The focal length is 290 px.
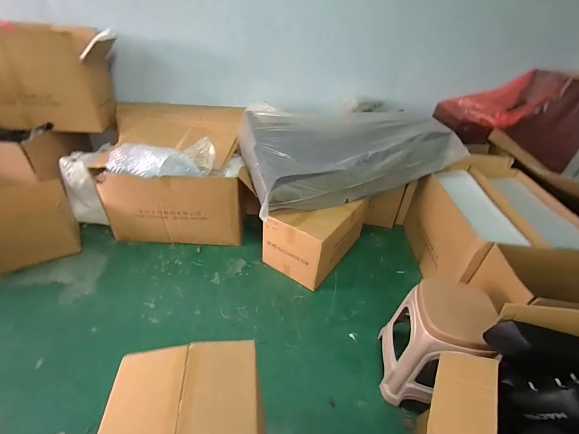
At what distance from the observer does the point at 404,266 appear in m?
1.807

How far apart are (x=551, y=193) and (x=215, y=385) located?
6.549ft

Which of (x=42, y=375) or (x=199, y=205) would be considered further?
(x=199, y=205)

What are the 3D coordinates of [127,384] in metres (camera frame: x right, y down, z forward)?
(-0.407, 0.421, 0.737)

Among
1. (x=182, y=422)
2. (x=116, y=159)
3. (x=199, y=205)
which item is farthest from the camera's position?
(x=199, y=205)

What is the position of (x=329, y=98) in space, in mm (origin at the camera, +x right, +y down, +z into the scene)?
(266, -793, 1966)

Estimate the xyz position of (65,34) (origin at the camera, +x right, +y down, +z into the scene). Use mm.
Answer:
(-1164, -951, 1525)

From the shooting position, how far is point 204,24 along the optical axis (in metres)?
1.868

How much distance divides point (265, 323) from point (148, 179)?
98.8cm

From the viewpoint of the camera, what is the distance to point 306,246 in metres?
1.517

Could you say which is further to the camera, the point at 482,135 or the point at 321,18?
the point at 482,135

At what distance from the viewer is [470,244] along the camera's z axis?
1390 mm

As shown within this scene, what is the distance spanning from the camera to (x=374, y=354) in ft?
4.395

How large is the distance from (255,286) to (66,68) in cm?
156.7

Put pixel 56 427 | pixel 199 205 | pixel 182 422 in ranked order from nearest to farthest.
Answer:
pixel 182 422, pixel 56 427, pixel 199 205

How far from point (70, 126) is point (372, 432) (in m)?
2.170

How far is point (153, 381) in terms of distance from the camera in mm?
744

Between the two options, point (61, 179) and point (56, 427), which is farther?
point (61, 179)

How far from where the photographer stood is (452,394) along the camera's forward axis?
0.783 metres

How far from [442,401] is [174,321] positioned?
120.1cm

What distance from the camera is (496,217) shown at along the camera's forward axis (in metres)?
1.406

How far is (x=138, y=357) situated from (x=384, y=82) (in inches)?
76.32

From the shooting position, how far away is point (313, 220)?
1.550m
